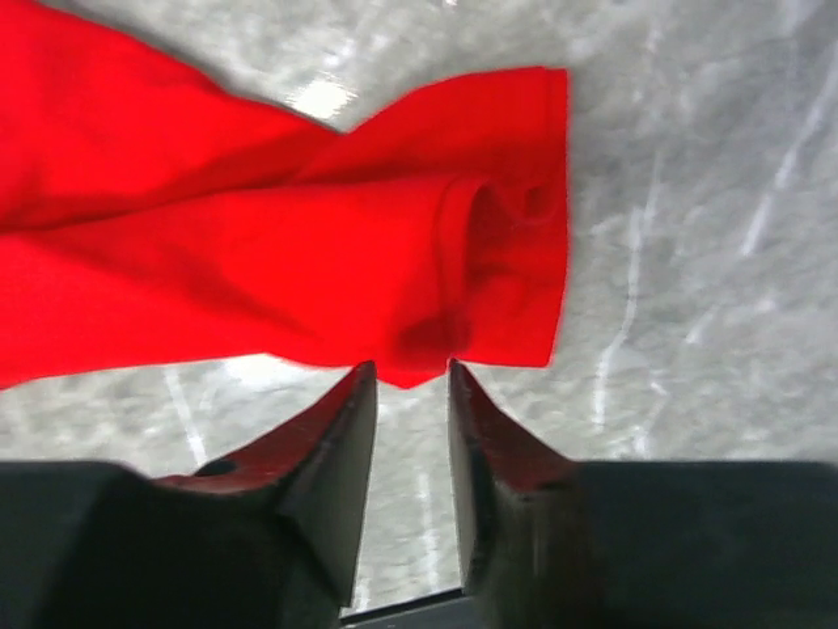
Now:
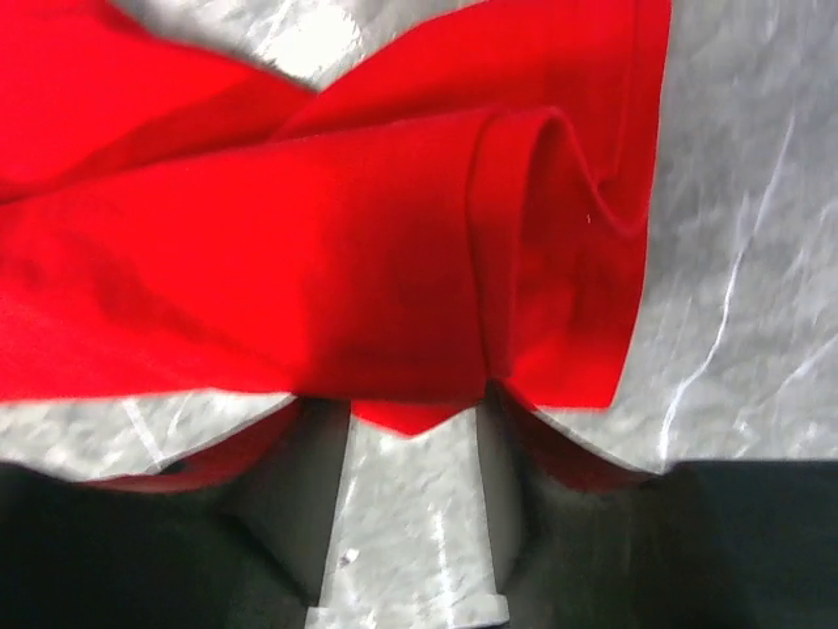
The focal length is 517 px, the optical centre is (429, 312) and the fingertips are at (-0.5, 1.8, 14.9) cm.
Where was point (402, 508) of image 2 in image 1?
[395, 468]
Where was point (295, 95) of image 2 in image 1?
[324, 133]
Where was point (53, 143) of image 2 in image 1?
[150, 166]
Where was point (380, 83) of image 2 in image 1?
[382, 137]
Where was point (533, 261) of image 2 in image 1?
[484, 259]
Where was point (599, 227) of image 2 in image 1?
[530, 232]
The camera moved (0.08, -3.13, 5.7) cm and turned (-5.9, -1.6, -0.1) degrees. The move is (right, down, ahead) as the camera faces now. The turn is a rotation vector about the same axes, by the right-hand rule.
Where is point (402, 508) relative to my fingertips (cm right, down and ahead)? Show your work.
In image 1: (395, 468)
Lens distortion: small
Corrected for the turn = (395, 468) rotated by (5.9, 1.6, 0.1) degrees = (410, 411)
Parallax in y = 411 - 508 = -97 px
Pixels from centre = 411 - 312 = 99 px
Depth = (focal length × move down - pixels from centre × move ahead) / parallax = (517 × (-3.13) - 99 × 5.7) / (-97) = (-1618.21 - 564.3) / (-97) = -2182.51 / (-97) = 22.5 cm
Right of the camera = (x - centre x) × depth / focal length = (402 - 429) × 22.5 / 517 = -1.2 cm
Down from the camera = (y - centre y) × depth / focal length = (508 - 312) × 22.5 / 517 = 8.5 cm
Offset = (right, down, depth) - fingertips = (-1.2, 8.5, 22.5) - (-0.5, 1.8, 14.9) = (-0.7, 6.7, 7.6) cm
Is that point where the fingertips would close? no
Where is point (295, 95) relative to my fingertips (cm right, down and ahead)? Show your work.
In image 1: (324, 133)
Lens distortion: small
Corrected for the turn = (324, 133) rotated by (5.9, 1.6, 0.1) degrees = (335, 72)
Parallax in x = 335 - 295 = 40 px
Pixels from centre = 335 - 429 = -94 px
Depth = (focal length × move right - pixels from centre × move ahead) / parallax = (517 × 0.08 - (-94) × 5.7) / 40 = (41.36 - (-535.8)) / 40 = 577.16 / 40 = 14.4 cm
Right of the camera = (x - centre x) × depth / focal length = (295 - 429) × 14.4 / 517 = -3.7 cm
Down from the camera = (y - centre y) × depth / focal length = (95 - 312) × 14.4 / 517 = -6.0 cm
Offset = (right, down, depth) - fingertips = (-3.7, -6.0, 14.4) - (-0.5, 1.8, 14.9) = (-3.2, -7.8, -0.5) cm
Is that point where the fingertips would close? no
